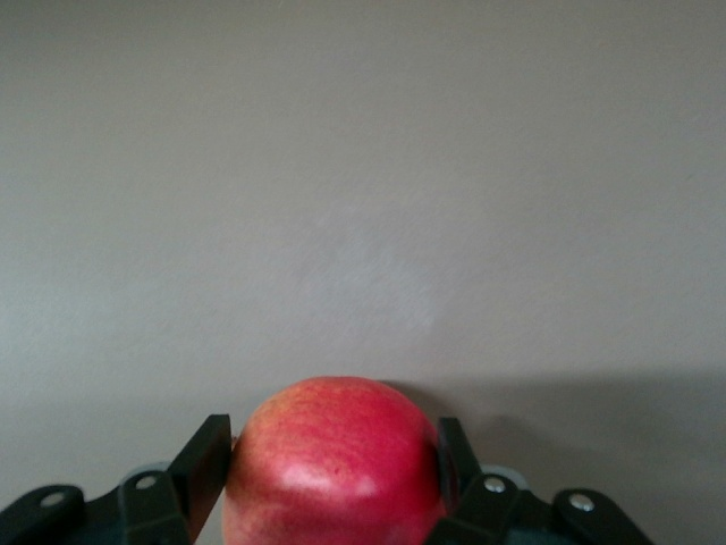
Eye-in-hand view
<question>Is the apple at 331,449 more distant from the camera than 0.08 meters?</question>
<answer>yes</answer>
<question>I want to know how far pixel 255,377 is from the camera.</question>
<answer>approximately 0.209 meters</answer>
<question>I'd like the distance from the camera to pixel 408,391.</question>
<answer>approximately 0.191 meters</answer>
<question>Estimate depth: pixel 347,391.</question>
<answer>approximately 0.154 meters</answer>
